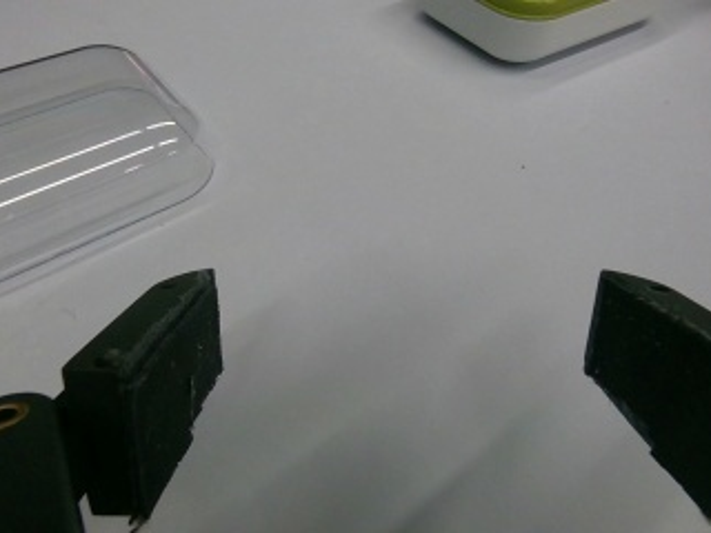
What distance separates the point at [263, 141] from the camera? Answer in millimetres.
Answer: The point at [263, 141] lies at roughly 220 mm from the camera.
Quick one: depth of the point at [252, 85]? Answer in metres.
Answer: In this image, the depth of the point at [252, 85] is roughly 0.247 m.
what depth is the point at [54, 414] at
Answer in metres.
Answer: Relative to the camera, the point at [54, 414] sits at a depth of 0.064 m.
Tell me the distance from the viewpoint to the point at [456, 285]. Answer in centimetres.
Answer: Measured from the camera, the point at [456, 285] is 17.2 cm away.
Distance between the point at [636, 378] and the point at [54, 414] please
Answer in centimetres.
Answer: The segment joining the point at [636, 378] and the point at [54, 414] has a length of 9.1 cm.
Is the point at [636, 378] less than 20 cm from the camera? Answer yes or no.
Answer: Yes.
